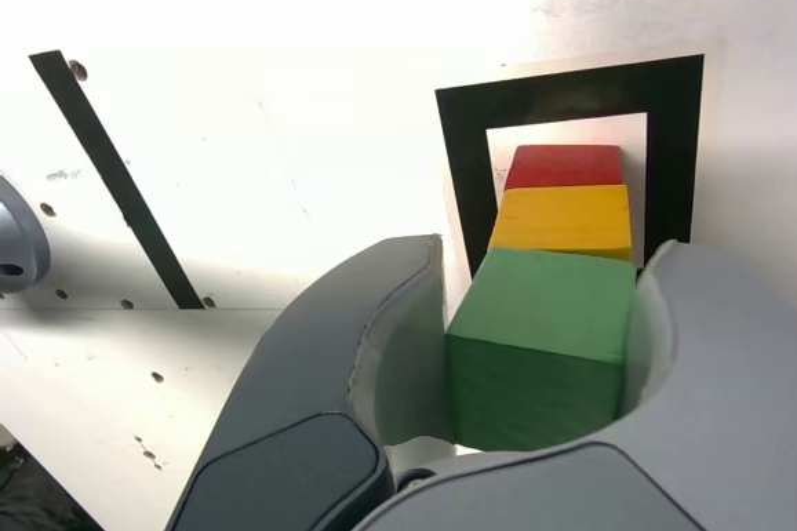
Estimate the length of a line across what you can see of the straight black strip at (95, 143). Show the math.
Real size ≈ 14.9 cm
Endpoints: (43, 53), (191, 308)
Size in pixels = √((191 − 43)² + (308 − 53)²) = 295 px
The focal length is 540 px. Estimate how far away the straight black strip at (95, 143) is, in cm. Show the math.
Distance = focal length × real size / size in pixels = 540 × 14.9 / 295 = 27.3 cm
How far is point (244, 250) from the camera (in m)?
0.289
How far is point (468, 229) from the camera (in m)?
0.248
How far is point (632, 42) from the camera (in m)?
0.187
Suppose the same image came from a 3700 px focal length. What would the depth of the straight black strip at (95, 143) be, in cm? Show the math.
Distance = focal length × real size / size in pixels = 3700 × 14.9 / 295 = 186.9 cm
